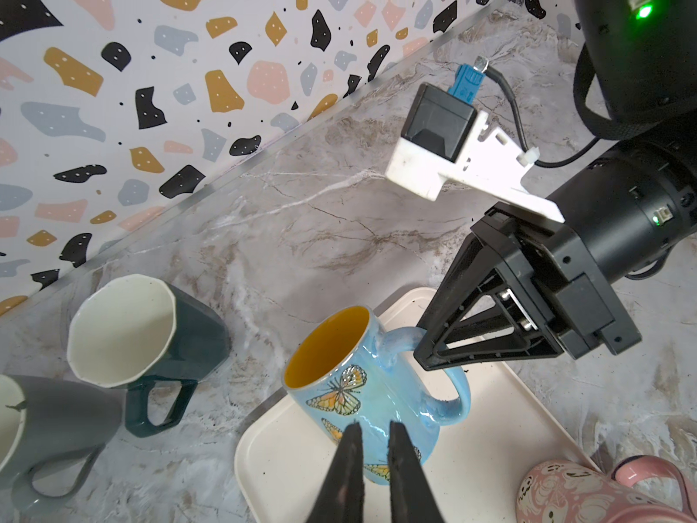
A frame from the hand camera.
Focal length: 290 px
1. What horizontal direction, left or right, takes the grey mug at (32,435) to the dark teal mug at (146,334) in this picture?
right
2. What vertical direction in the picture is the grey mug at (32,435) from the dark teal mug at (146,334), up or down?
down
